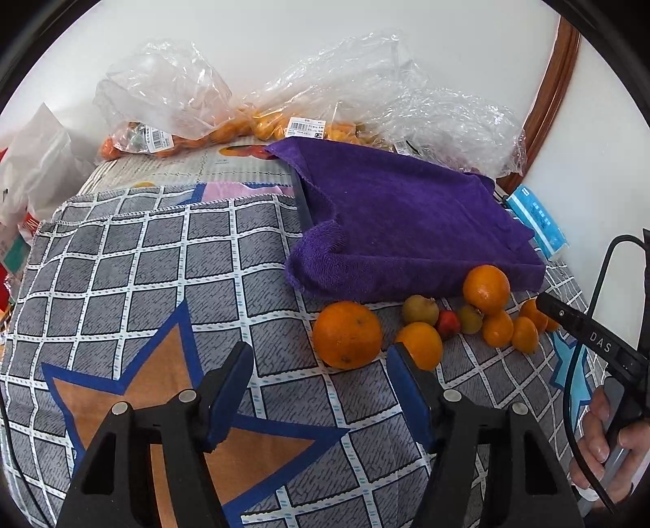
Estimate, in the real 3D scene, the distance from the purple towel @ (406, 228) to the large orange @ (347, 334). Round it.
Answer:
Around 16 cm.
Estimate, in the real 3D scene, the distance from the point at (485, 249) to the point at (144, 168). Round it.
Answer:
Around 45 cm.
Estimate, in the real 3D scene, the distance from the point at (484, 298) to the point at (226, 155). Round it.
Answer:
Around 32 cm.
